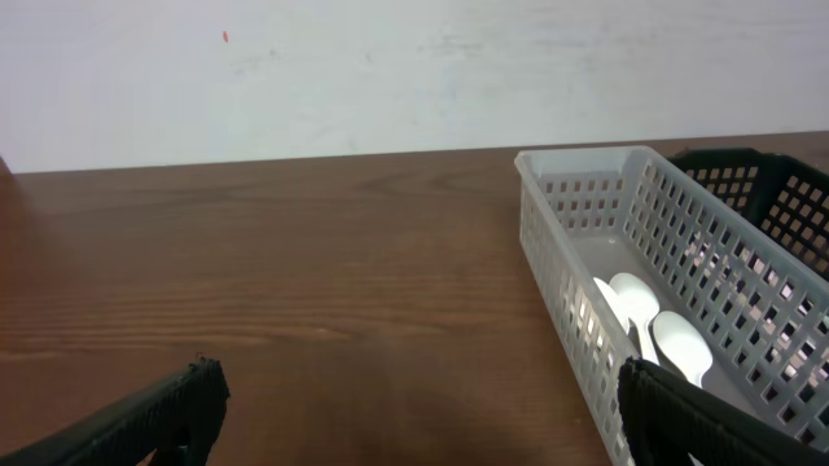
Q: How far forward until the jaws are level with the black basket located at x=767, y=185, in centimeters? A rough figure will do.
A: 29 cm
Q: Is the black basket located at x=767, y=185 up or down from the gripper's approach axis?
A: down
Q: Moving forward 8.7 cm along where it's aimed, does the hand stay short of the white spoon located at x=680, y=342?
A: yes
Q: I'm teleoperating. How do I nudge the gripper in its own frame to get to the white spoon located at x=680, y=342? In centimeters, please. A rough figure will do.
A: right 19 cm, down 13 cm and forward 16 cm
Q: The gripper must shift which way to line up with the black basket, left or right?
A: right
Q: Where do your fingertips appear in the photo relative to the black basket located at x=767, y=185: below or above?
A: below
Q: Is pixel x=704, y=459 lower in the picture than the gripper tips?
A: yes
